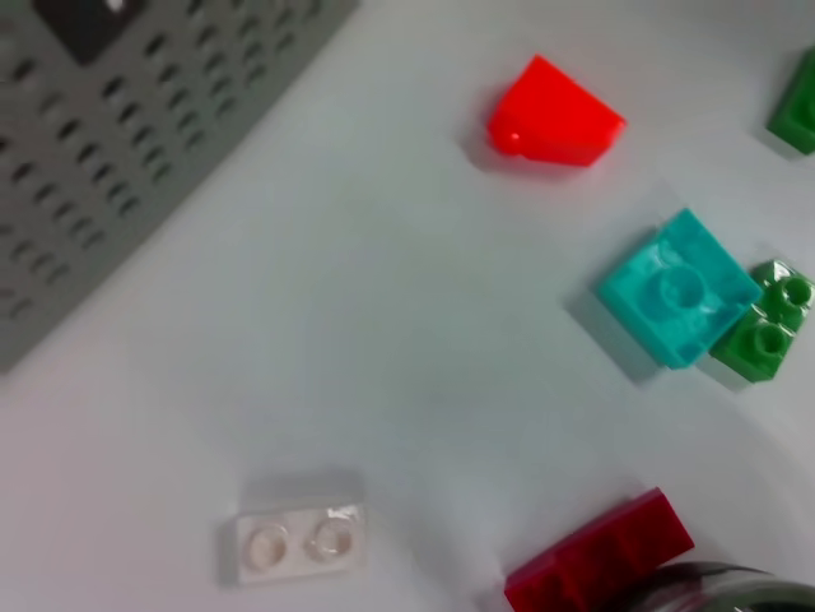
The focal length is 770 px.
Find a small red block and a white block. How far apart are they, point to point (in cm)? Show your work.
Small red block: at (548, 120), depth ~ 21.1 cm
White block: at (310, 541), depth ~ 19.1 cm
Difference across the image ~ 12.5 cm
Depth difference = 21.1 - 19.1 = 2.0 cm
Distance = sqrt(difference across the image**2 + depth difference**2) = sqrt(12.5**2 + 2.0**2) = 12.7 cm
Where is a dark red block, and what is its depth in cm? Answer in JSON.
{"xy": [618, 548], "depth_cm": 20.3}
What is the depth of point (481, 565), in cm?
20.5
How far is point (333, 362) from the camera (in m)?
0.208
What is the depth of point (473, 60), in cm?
22.6
